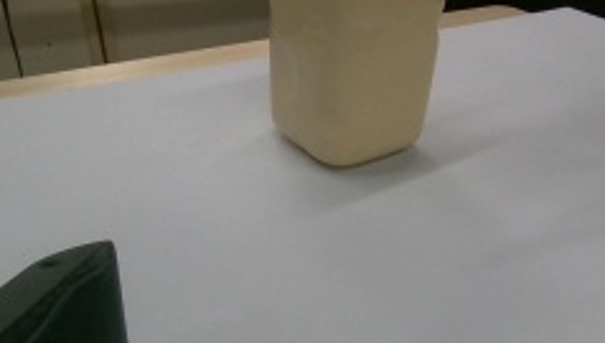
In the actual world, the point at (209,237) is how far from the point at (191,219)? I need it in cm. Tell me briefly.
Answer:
The distance is about 1.9 cm.
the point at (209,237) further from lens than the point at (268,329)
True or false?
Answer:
true
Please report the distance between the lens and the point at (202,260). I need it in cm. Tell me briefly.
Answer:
26.9 cm from the camera.
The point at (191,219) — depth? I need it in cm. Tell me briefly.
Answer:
Around 29.7 cm.
